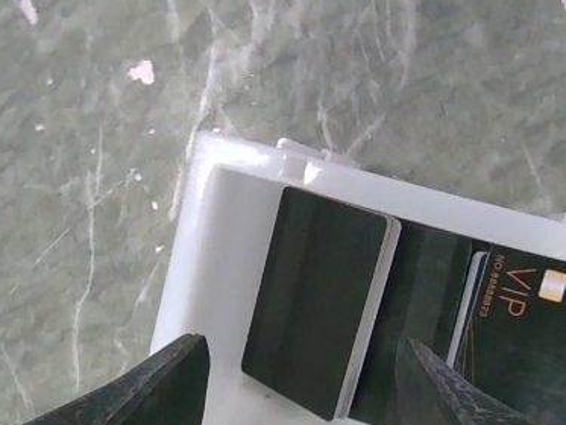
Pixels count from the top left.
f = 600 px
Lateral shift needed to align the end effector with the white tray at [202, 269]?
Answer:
0.04 m to the left
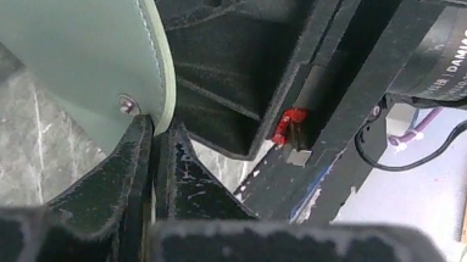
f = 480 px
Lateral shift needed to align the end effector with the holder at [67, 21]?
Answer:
0.03 m to the left
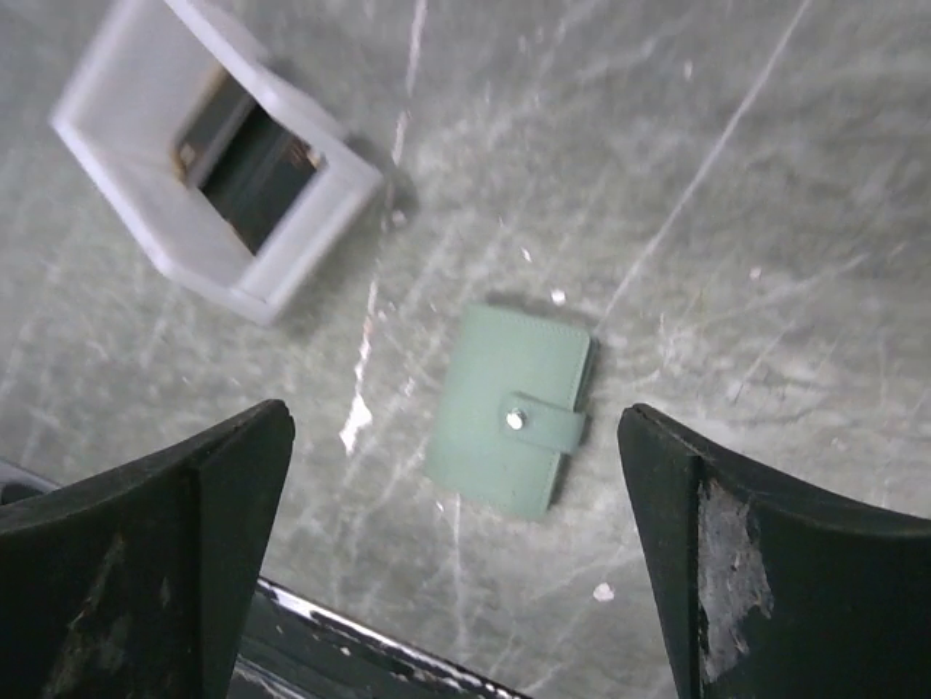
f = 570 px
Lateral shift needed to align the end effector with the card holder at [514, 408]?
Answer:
0.02 m to the right
